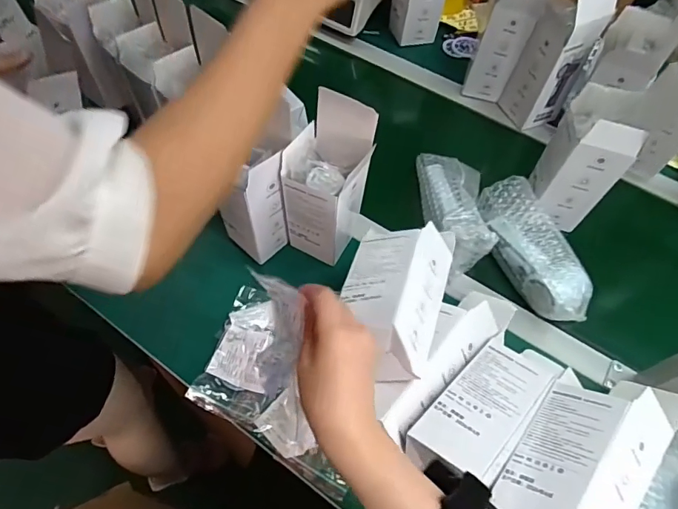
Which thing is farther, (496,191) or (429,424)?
(496,191)

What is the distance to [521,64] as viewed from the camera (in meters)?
0.76

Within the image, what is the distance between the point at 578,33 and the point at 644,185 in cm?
27.1

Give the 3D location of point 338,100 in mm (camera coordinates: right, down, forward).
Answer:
(-1, -164, 499)

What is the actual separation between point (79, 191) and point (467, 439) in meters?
0.37

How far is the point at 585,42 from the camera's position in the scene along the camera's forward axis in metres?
0.68

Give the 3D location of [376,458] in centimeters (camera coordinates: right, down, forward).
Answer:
(2.5, 13.6, 31.1)

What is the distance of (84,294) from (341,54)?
2.238 ft

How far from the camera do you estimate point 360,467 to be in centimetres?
31.1

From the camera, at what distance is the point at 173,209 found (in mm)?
278

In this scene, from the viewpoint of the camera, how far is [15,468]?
1849 millimetres

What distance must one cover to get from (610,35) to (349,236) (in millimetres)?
467

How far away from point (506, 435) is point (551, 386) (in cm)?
9.6

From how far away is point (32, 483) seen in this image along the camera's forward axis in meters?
1.89

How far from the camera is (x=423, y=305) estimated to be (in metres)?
0.48

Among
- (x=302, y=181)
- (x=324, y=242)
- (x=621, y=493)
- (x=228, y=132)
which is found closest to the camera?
(x=228, y=132)

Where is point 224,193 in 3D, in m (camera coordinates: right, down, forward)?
(-0.078, -0.041, 0.315)

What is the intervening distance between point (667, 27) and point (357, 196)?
467 millimetres

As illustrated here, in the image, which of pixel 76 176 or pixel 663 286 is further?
pixel 663 286

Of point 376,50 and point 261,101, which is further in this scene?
point 376,50

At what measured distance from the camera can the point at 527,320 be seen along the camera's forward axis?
61.5 cm

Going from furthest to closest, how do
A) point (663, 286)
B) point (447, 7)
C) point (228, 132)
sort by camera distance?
point (447, 7)
point (663, 286)
point (228, 132)

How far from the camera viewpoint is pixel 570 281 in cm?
59.5
